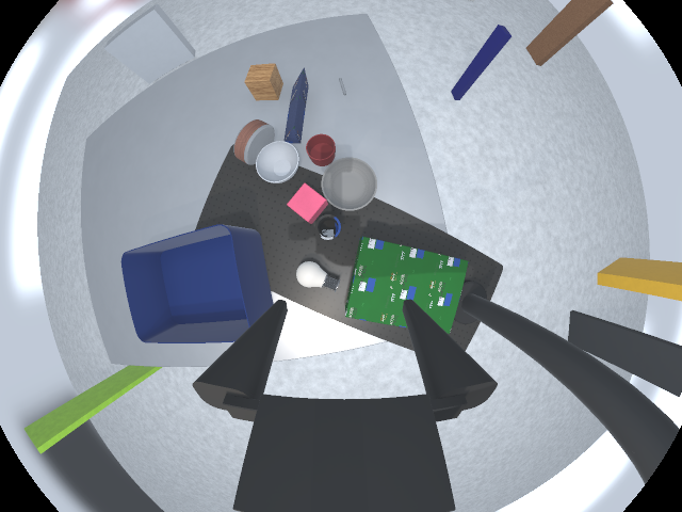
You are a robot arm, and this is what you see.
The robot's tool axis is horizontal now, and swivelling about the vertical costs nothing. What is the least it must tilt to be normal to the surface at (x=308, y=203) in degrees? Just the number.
90
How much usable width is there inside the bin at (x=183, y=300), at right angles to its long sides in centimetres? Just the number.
17
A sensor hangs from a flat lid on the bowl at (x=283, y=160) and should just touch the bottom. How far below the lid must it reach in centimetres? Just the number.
4
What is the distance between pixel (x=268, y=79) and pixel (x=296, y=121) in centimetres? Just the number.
12
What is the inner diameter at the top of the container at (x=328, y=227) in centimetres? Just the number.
4
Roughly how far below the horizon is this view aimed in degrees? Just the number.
87
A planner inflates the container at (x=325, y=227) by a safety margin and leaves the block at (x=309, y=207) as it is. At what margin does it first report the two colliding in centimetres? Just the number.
1
